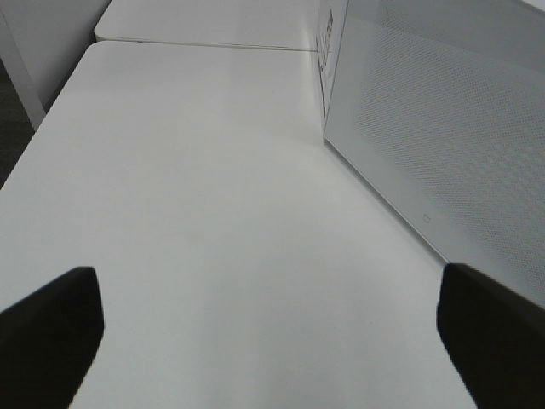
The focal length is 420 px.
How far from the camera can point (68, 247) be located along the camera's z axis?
1.360 feet

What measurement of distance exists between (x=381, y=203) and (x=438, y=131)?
135 mm

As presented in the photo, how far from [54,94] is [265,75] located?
30.9cm

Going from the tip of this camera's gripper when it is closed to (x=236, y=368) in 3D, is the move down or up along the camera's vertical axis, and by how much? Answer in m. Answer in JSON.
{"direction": "down", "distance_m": 0.116}

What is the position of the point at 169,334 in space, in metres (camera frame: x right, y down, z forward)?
(-0.086, 0.126, 0.359)

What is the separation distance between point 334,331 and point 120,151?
326 millimetres

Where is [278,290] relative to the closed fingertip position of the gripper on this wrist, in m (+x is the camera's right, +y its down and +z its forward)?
(0.007, 0.065, 0.271)

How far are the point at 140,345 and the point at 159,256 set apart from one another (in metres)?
0.087

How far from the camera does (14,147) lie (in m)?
1.597

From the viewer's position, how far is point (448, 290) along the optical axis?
0.116 metres

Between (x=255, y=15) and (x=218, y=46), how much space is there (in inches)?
4.84

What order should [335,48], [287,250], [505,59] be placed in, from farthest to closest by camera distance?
1. [335,48]
2. [287,250]
3. [505,59]

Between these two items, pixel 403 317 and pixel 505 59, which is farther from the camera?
pixel 403 317

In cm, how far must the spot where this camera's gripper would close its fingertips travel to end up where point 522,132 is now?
24.8

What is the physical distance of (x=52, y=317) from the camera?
0.095 m

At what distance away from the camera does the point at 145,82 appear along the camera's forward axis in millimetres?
611

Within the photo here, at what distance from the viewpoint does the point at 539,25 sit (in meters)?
0.253

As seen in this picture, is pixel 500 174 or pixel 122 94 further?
pixel 122 94

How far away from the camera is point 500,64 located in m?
0.286

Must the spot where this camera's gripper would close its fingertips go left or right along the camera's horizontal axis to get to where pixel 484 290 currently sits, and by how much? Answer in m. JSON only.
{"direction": "right", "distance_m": 0.050}

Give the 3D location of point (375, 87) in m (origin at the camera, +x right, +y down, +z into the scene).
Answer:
(0.102, -0.096, 0.411)

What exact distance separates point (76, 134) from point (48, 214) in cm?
13.0

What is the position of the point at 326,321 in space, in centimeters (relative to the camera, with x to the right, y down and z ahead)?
(4.9, 12.0, 37.3)

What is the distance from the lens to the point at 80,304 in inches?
4.22

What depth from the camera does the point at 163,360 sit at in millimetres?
343

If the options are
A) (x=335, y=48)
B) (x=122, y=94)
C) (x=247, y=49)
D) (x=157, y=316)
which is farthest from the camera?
(x=247, y=49)

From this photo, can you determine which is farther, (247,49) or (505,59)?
(247,49)
